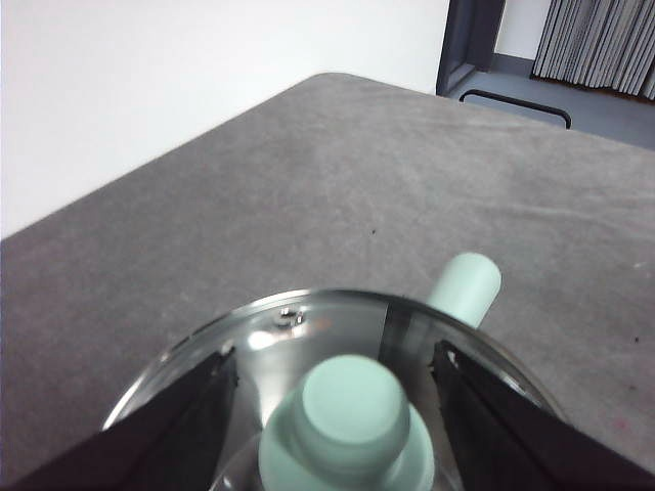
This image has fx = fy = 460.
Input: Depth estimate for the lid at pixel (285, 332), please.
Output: 20 cm
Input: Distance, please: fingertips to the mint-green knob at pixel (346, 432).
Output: 2 cm
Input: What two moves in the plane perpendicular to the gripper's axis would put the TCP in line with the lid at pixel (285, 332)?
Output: 2 cm left, 3 cm down
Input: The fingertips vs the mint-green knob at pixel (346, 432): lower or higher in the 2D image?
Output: higher
